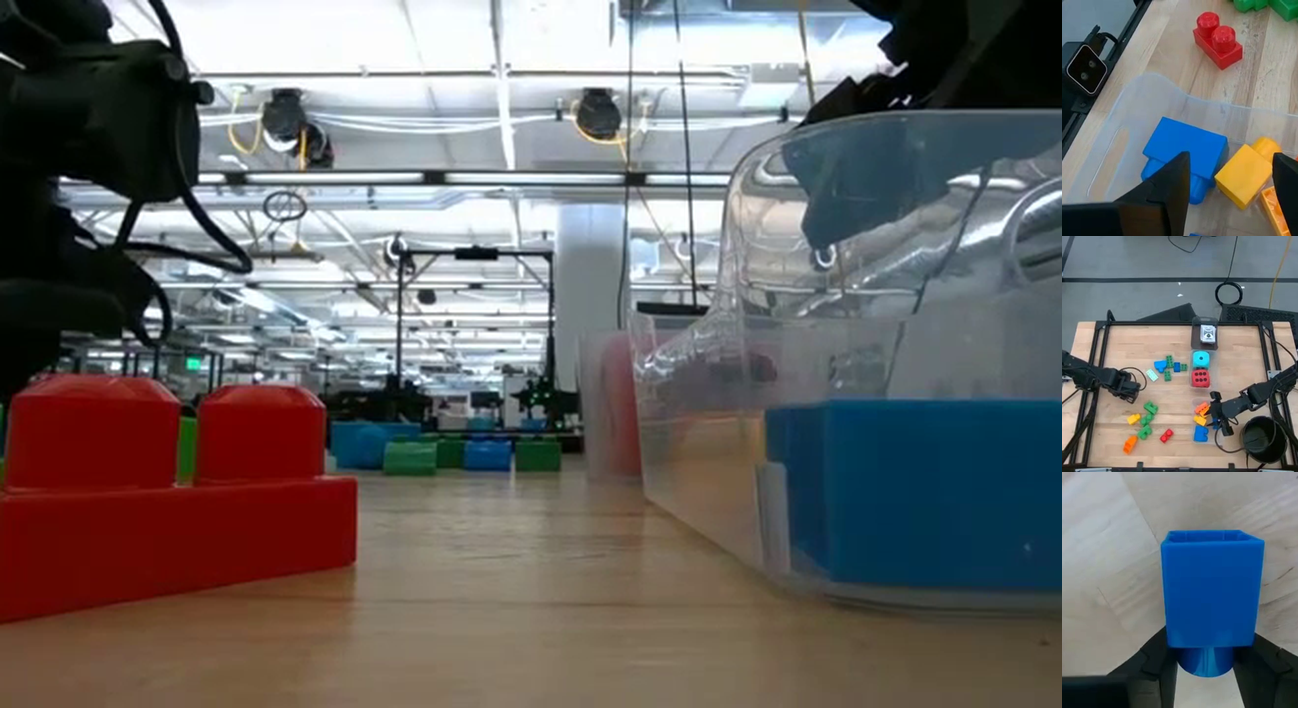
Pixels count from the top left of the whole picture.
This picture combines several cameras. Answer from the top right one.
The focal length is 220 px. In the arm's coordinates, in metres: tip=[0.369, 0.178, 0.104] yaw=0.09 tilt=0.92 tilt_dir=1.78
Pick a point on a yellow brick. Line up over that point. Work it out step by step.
Yellow brick: at (1250, 169)
Going straight down, the gripper lands at: (1239, 192)
Error right in the image: about 0.010 m
Error up in the image: about 0.017 m
Image right, in the arm's axes = (cos(yaw), sin(yaw)) = (cos(0.09), sin(0.09)) = (0.996, 0.090)
Image up, in the arm's axes = (-sin(yaw), cos(yaw)) = (-0.090, 0.996)
Move = error right * image right + error up * image up = 0.010 * (0.996, 0.090) + 0.017 * (-0.090, 0.996) = (0.008, 0.018) m
Target = tip + move = (0.369, 0.178) + (0.008, 0.018) = (0.377, 0.196) m
Length of the move = sqrt(0.008^2 + 0.018^2) = 0.01970 m
Already lined up (within 0.02 m)? 0.01970 < 0.02, so yes
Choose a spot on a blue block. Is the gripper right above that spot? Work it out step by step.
Blue block: at (1184, 140)
Going straight down, the gripper lands at: (1239, 192)
Error right in the image: about -0.043 m
Error up in the image: about 0.043 m
Image right, in the arm's axes = (cos(yaw), sin(yaw)) = (cos(0.09), sin(0.09)) = (0.996, 0.090)
Image up, in the arm's axes = (-sin(yaw), cos(yaw)) = (-0.090, 0.996)
Move = error right * image right + error up * image up = -0.043 * (0.996, 0.090) + 0.043 * (-0.090, 0.996) = (-0.047, 0.039) m
Target = tip + move = (0.369, 0.178) + (-0.047, 0.039) = (0.322, 0.217) m
Length of the move = sqrt((-0.047)^2 + 0.039^2) = 0.061 m
Lined up (within 0.02 m)? 0.061 >= 0.02, so no
